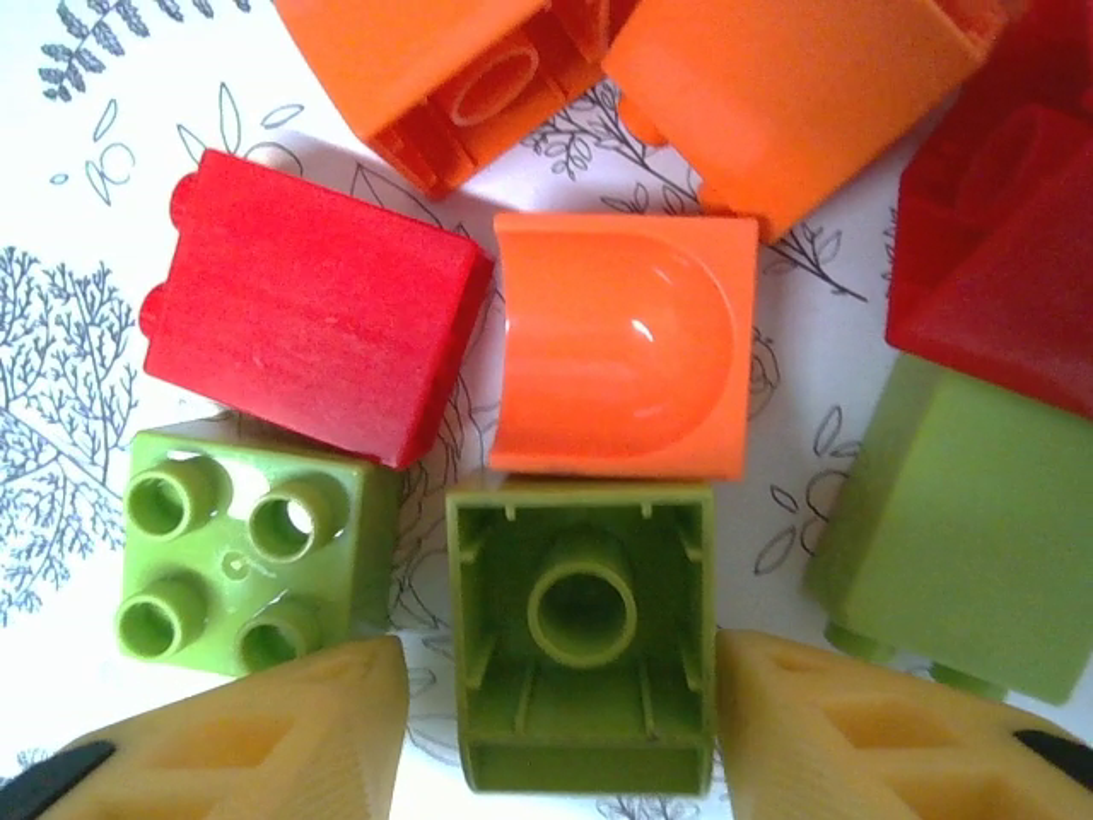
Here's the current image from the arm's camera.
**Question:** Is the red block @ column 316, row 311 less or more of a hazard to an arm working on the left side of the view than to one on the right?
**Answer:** More.

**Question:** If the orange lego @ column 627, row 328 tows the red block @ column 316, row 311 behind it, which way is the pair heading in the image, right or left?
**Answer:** Right.

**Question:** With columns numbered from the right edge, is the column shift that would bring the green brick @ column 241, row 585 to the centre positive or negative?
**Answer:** Negative.

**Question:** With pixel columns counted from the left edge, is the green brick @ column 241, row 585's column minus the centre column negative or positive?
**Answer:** Negative.

